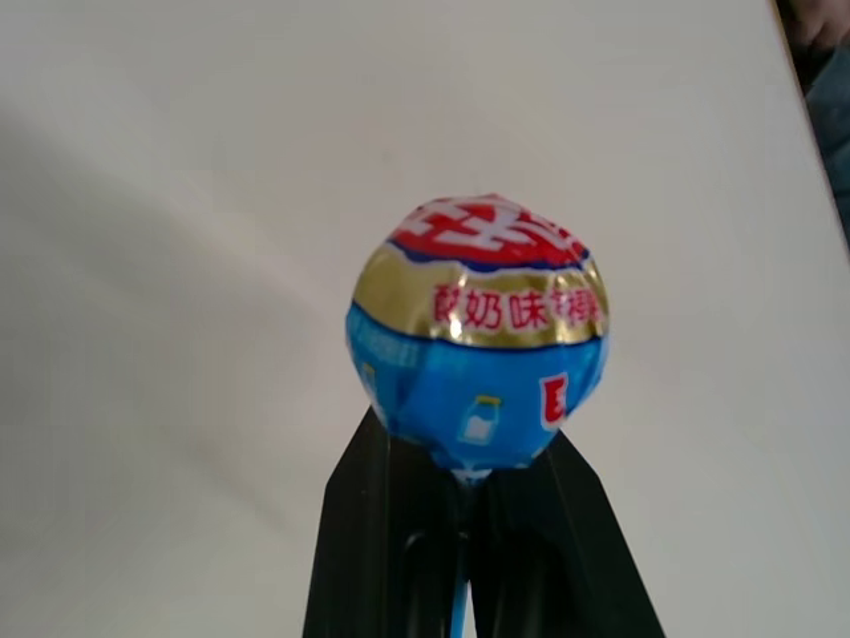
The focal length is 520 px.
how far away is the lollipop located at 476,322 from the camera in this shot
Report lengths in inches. 2 in
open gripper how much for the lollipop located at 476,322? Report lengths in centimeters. 3 cm
